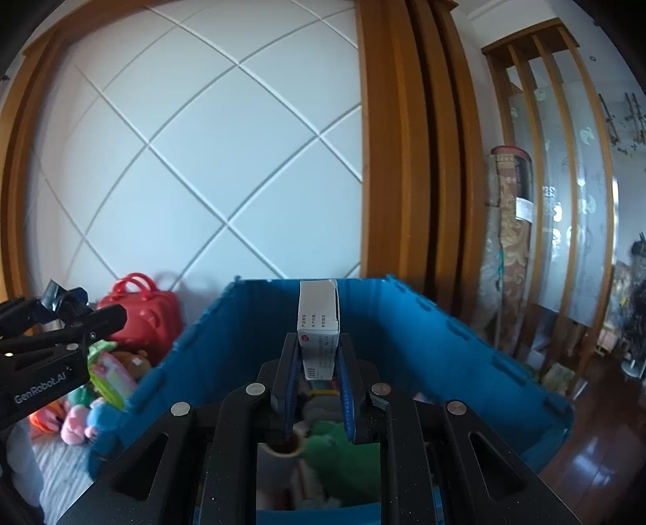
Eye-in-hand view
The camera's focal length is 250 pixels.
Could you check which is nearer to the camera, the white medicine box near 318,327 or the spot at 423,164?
the white medicine box near 318,327

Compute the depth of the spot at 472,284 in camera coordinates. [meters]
0.818 meters

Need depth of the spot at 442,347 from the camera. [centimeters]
34.2 centimeters

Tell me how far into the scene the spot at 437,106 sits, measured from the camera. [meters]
0.632 meters

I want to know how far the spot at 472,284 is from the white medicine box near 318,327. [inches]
36.4 inches

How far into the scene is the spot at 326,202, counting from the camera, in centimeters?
78.1 centimeters

